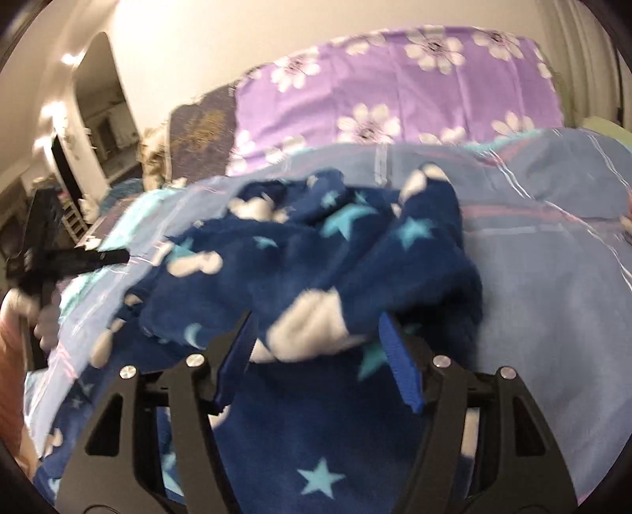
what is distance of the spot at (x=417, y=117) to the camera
Around 71.2 centimetres
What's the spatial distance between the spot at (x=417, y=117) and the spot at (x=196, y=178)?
Around 102.6 centimetres
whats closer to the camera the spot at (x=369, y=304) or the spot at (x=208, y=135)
The spot at (x=369, y=304)
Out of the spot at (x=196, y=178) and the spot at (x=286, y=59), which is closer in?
The spot at (x=286, y=59)
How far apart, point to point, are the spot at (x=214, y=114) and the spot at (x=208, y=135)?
Around 11.3 centimetres
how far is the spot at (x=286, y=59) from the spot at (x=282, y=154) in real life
Around 48.9 centimetres
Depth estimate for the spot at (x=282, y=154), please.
Around 89.4 centimetres
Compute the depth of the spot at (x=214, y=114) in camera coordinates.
Around 100.9 centimetres
